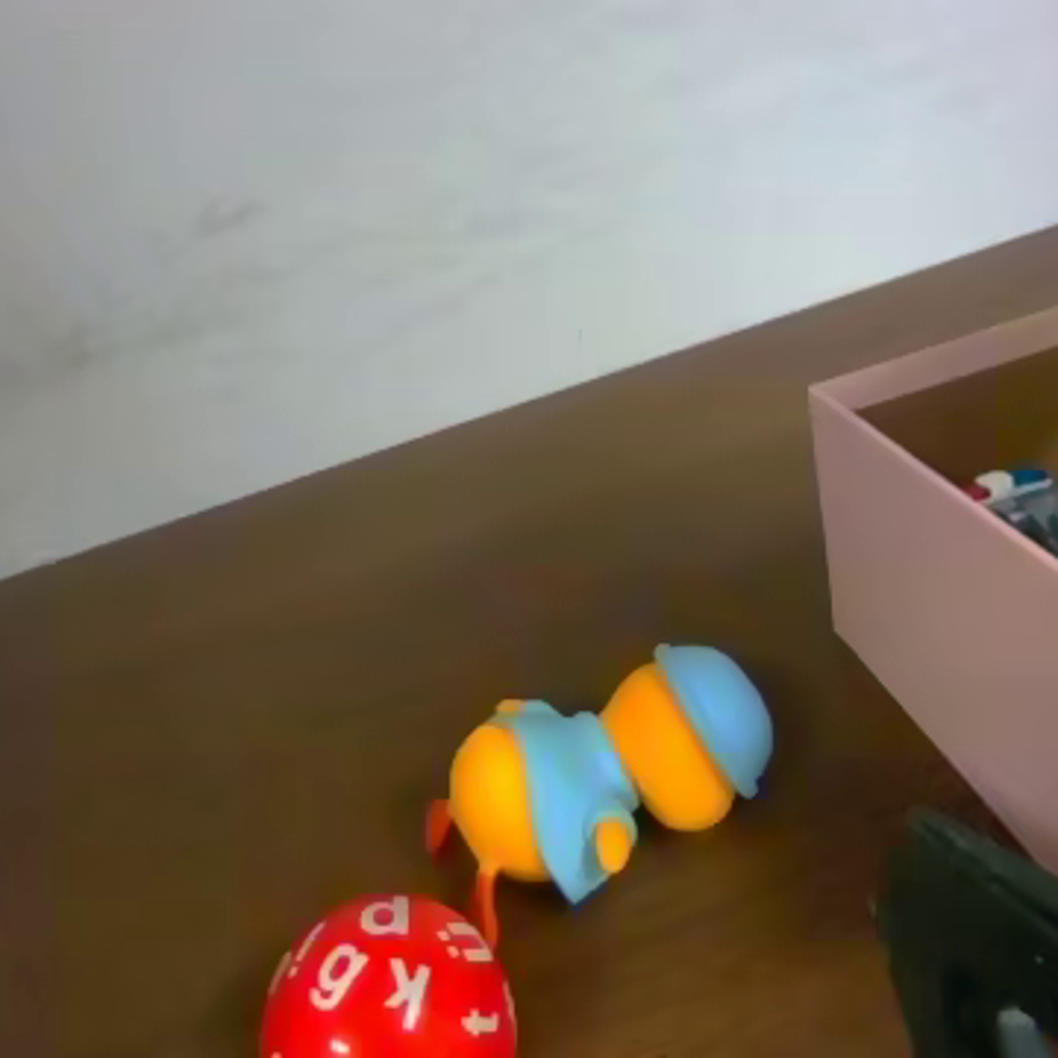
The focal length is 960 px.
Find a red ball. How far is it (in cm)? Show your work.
Pixel: (389, 988)
Opposite edges: (274, 977), (504, 977)
Size in the image = 504 - 274 = 230 px
True size ≈ 5.5 cm
Distance = focal length × true size / size in the image = 960 × 5.5 / 230 = 23.0 cm
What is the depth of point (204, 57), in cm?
51.8
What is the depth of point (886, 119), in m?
0.568
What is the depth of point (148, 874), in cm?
35.5
